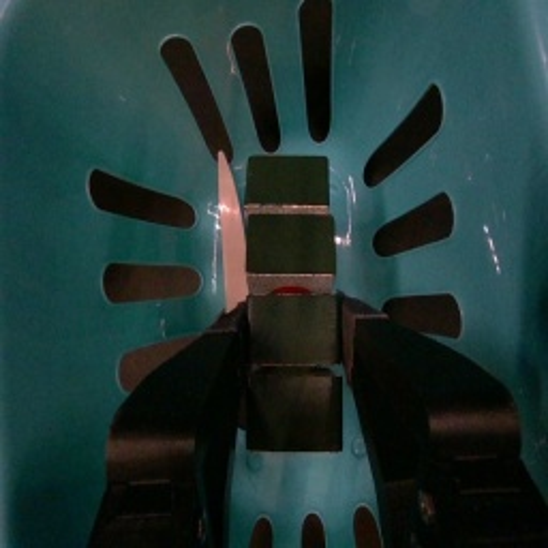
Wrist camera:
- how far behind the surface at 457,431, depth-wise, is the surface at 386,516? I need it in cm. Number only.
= 3.0
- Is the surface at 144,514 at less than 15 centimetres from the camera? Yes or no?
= Yes.
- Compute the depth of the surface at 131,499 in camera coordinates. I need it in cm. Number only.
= 6.9
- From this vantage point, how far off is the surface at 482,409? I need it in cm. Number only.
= 7.2
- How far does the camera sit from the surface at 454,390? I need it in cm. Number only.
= 7.5
